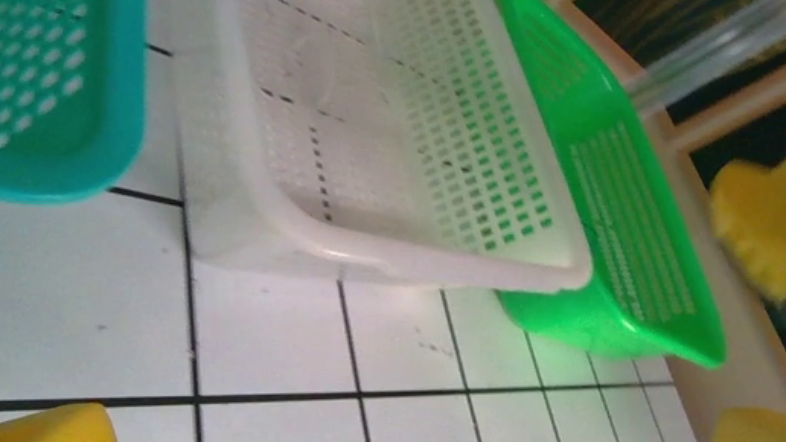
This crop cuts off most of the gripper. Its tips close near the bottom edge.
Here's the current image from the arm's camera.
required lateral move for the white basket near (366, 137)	left
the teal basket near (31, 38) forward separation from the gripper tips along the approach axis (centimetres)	15.6
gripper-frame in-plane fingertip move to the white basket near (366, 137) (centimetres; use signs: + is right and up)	[-3.0, -7.4]
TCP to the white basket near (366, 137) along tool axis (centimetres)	35.8
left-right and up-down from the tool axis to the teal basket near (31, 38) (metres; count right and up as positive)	[-0.139, 0.033]
